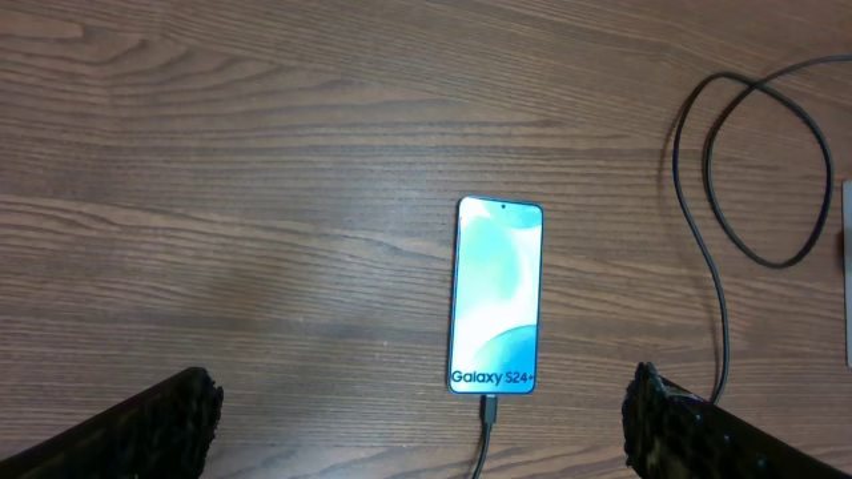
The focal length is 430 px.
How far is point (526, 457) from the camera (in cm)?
35.8
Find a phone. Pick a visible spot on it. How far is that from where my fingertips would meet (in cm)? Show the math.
Where the fingertips would meet: pixel (422, 393), depth ~ 9.5 cm
Phone: pixel (493, 361), depth ~ 34.7 cm
Forward = object depth - fingertip depth = 34.7 - 9.5 = 25.2 cm
Right of the fingertips ~ 5.4 cm
Down from the fingertips ~ 6.3 cm
Straight-line distance = sqrt(forward**2 + right**2 + down**2) = sqrt(25.2**2 + 5.4**2 + 6.3**2) = 26.5 cm
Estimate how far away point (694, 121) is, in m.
0.428
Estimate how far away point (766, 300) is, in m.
0.435
